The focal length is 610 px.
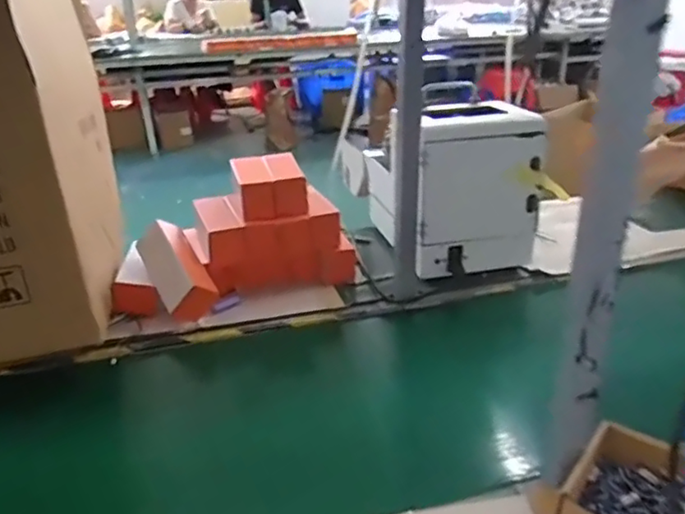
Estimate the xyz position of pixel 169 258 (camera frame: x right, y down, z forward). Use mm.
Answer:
(-272, 2, 960)

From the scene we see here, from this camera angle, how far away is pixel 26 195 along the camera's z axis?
0.75m

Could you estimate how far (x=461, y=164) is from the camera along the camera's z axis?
101.0 cm

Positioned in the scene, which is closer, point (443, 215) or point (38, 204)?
point (38, 204)

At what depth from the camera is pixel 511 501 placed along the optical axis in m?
0.61

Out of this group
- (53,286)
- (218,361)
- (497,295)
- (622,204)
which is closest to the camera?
(622,204)

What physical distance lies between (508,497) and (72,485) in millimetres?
562

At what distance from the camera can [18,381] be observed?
36.42 inches

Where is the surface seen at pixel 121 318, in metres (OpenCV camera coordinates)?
(-0.354, 0.098, 0.978)

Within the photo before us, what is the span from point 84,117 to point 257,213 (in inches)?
12.89

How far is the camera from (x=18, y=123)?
0.72m

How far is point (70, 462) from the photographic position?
0.82 meters

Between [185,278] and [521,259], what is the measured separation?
57.0cm

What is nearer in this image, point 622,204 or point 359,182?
point 622,204

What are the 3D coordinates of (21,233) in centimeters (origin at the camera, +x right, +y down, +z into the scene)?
(-40.3, -2.9, 76.6)

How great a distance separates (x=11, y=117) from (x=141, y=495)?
0.52 m

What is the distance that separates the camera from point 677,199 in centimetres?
147.3

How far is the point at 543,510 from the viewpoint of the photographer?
0.60m

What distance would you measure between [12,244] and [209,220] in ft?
1.10

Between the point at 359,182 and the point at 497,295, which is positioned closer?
the point at 497,295

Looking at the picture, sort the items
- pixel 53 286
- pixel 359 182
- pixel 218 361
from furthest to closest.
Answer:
pixel 359 182
pixel 218 361
pixel 53 286

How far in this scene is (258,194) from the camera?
3.351 ft

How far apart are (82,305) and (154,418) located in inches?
8.06
